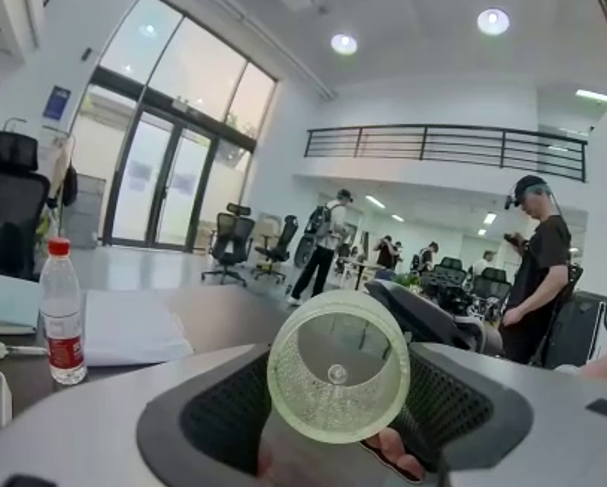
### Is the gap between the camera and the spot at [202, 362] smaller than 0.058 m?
no

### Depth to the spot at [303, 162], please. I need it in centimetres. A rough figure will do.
539 cm

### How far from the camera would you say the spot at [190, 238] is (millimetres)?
4161 mm

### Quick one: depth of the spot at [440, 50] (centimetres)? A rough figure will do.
298 cm

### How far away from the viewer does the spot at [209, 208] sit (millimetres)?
4320 mm

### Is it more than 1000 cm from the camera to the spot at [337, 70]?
no

